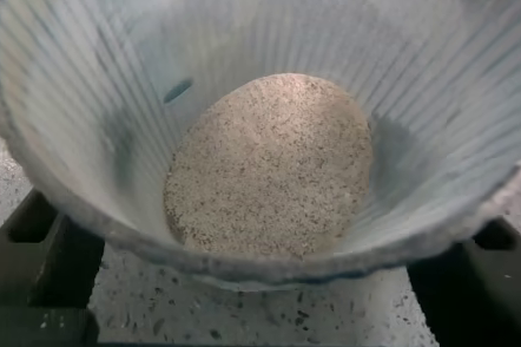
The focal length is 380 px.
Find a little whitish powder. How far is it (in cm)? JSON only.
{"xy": [269, 178], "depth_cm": 14.6}
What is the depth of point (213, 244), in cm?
13.9
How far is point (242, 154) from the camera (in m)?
0.15
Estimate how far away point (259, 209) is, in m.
0.14
